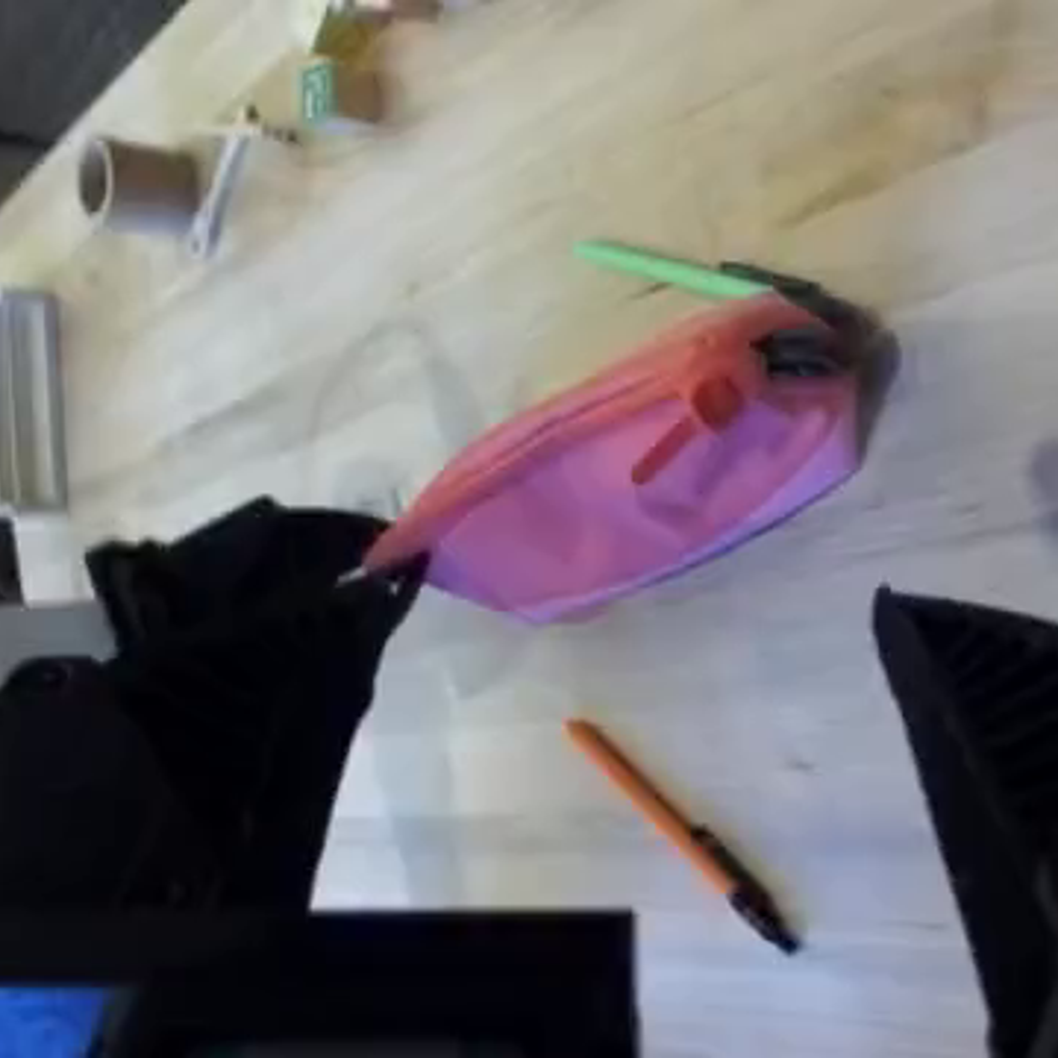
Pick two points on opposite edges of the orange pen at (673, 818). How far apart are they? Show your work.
True size: about 13.9 cm
Opposite edges: (581, 721), (795, 947)
Size in the image = sqrt((795 - 581)^2 + (947 - 721)^2) = 311 px
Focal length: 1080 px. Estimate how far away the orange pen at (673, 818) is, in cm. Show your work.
Depth = focal length * true size / size in the image = 1080 * 13.9 / 311 = 48.3 cm
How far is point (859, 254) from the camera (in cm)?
40.5
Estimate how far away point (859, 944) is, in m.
0.430
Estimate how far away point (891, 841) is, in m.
0.417
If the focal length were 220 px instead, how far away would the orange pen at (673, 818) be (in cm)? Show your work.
Depth = focal length * true size / size in the image = 220 * 13.9 / 311 = 9.8 cm
